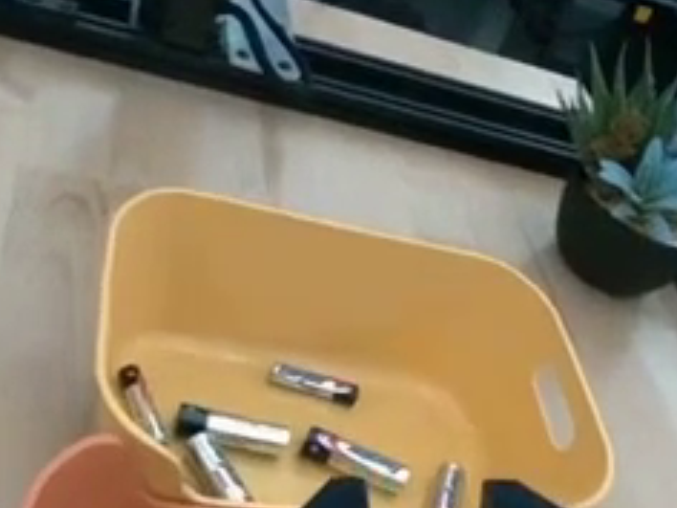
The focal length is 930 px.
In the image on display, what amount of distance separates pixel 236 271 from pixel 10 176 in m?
0.148

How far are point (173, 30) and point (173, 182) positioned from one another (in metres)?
0.127

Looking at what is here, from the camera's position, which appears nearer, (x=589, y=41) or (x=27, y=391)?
(x=27, y=391)

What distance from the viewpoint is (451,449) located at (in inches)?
17.20

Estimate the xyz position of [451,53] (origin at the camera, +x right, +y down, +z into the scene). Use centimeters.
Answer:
(9.4, -16.4, 79.0)

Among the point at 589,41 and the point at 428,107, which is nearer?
the point at 428,107

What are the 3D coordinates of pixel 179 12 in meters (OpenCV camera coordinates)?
(-0.100, -0.150, 0.601)

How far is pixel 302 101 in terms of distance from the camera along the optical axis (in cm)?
63.4

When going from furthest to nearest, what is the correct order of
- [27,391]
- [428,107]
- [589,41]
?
[589,41], [428,107], [27,391]

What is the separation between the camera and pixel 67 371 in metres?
0.397

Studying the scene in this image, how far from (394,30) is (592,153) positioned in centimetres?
27.0

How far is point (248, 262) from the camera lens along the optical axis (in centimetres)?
41.5

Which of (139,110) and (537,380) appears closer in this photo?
(537,380)

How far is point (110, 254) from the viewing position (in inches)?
13.72

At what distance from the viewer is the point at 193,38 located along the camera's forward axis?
0.610m

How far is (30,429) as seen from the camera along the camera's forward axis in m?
0.367

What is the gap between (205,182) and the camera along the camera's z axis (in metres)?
0.541

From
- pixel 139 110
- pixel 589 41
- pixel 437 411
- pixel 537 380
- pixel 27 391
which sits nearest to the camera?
pixel 27 391

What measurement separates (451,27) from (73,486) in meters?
2.300

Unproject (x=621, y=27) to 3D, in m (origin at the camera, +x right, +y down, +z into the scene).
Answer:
(0.700, -0.556, 2.364)

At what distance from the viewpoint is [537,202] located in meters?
0.664

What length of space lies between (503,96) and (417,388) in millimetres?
338

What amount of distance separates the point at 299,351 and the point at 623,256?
23.4 centimetres
